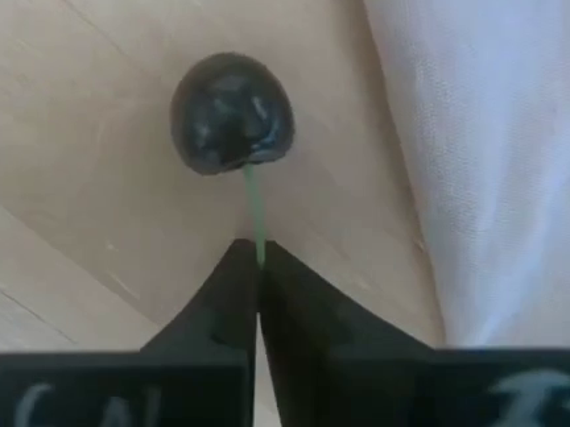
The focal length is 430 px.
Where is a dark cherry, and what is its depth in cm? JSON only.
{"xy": [231, 110], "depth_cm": 8.5}
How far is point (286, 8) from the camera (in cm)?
9.5
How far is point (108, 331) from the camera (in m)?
0.11
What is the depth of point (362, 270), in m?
0.11
